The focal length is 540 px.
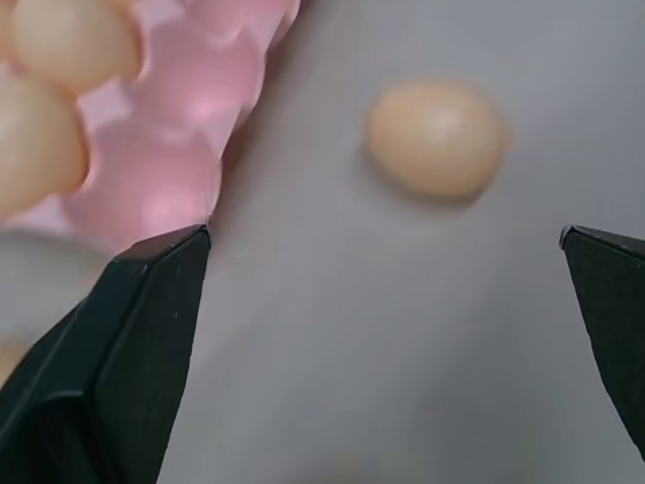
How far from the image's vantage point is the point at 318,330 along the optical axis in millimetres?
161

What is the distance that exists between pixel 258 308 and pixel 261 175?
0.170 ft

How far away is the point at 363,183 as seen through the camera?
0.19m

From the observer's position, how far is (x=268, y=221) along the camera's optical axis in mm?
182

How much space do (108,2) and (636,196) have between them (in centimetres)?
20.0

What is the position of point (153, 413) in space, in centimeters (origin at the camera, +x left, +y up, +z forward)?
(2.3, -2.4, 7.5)

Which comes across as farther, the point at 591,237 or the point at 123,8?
the point at 123,8

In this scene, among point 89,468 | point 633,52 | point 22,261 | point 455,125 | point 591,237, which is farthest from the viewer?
point 633,52

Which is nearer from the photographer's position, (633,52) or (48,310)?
(48,310)

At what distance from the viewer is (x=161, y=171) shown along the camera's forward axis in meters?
0.18

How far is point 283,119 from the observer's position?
0.20 m

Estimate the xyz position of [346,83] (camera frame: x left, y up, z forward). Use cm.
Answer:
(-1.0, 6.4, 21.1)

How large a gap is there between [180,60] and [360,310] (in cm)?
11.4

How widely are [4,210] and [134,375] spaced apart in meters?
0.12

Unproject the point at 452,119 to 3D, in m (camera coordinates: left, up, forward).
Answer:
(-0.039, 0.037, 0.156)

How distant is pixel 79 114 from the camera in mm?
172

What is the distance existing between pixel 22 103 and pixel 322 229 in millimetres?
101

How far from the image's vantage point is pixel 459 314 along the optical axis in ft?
0.52

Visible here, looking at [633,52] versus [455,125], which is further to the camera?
[633,52]

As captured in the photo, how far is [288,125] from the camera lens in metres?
0.20

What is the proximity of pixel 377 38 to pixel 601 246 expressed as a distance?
0.528 feet

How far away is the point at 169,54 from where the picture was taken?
19.3cm

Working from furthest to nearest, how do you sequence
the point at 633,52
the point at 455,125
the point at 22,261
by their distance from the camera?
1. the point at 633,52
2. the point at 22,261
3. the point at 455,125
